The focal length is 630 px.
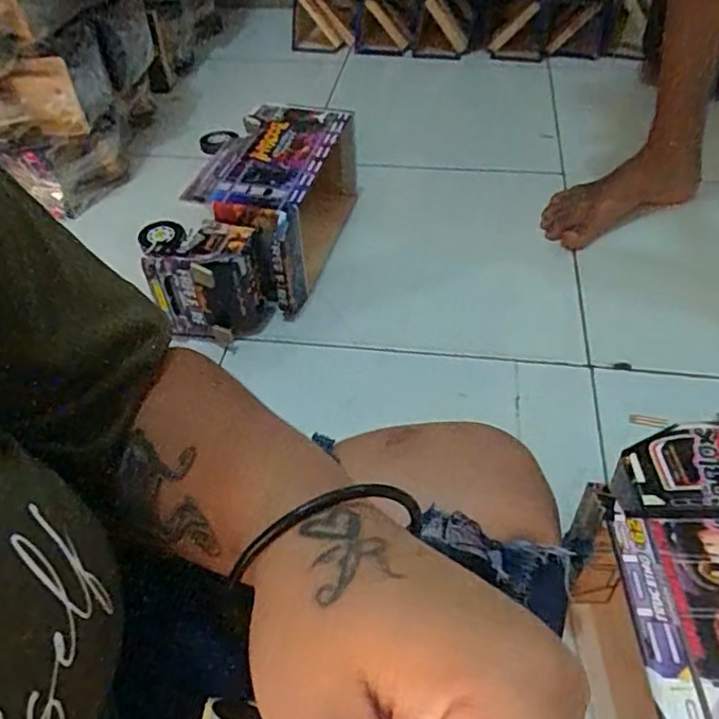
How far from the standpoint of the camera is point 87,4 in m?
0.88

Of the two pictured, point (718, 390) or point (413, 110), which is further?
point (413, 110)

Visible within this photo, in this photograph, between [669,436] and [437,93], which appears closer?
[669,436]

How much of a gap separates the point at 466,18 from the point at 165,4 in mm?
602

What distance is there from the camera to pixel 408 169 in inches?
39.40

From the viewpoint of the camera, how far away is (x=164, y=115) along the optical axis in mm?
1075

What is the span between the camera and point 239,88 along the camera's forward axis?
1.35 meters

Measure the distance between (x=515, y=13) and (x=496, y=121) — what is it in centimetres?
40.3

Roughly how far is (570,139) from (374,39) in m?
0.48

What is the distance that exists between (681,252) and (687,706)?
62.6cm

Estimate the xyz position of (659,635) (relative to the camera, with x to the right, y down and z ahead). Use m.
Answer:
(0.172, 0.159, 0.363)

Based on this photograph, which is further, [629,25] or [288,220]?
[629,25]

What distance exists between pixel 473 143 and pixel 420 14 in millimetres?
327

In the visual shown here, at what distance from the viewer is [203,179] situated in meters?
0.71

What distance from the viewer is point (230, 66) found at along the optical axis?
1.35 metres

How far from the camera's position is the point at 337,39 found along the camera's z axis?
126.5 centimetres

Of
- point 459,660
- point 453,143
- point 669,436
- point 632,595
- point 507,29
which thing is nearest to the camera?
point 459,660

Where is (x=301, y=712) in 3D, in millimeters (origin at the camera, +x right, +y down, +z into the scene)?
(-12, 74, 132)

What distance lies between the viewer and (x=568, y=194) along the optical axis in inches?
33.59

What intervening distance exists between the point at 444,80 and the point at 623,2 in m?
0.33

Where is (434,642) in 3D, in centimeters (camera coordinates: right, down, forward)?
(1.5, 5.7, 12.7)

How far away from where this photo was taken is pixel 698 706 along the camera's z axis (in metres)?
0.34

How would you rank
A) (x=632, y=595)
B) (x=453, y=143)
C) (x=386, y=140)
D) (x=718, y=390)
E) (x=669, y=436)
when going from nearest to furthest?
(x=632, y=595)
(x=669, y=436)
(x=718, y=390)
(x=453, y=143)
(x=386, y=140)
